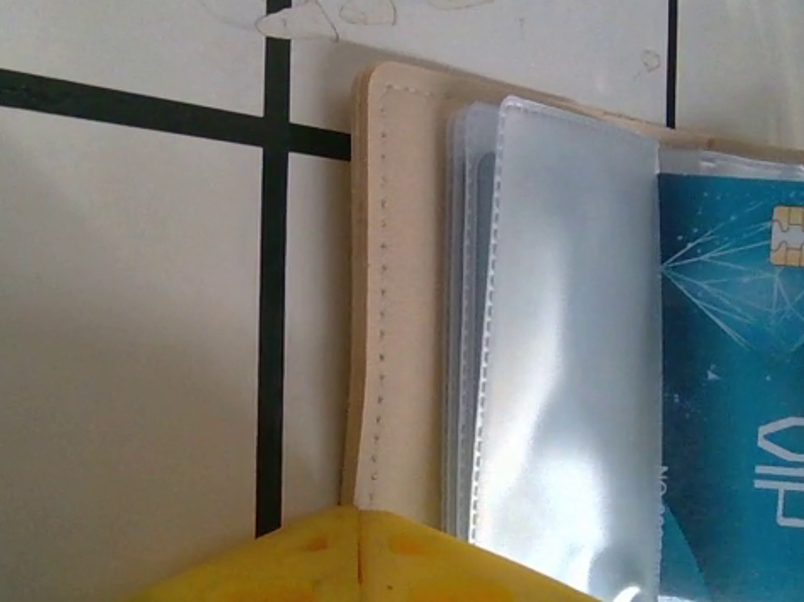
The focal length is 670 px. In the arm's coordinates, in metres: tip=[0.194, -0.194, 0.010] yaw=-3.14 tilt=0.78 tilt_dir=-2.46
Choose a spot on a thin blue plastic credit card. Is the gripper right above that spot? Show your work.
Thin blue plastic credit card: at (752, 399)
Where the gripper would land: (335, 537)
Error right in the image ≈ 0.076 m
Error up in the image ≈ 0.017 m
Image right, in the arm's axes = (cos(yaw), sin(yaw)) = (cos(-3.14), sin(-3.14)) = (-1.000, -0.002)
Image up, in the arm's axes = (-sin(yaw), cos(yaw)) = (0.002, -1.000)
Move = error right · image right + error up · image up = 0.076 · (-1.000, -0.002) + 0.017 · (0.002, -1.000) = (-0.076, -0.017) m
New position = tip + move = (0.194, -0.194) + (-0.076, -0.017) = (0.118, -0.211) m
Length of the move = √((-0.076)² + (-0.017)²) = 0.078 m
Lined up (within 0.02 m)? 0.078 ≥ 0.02, so no
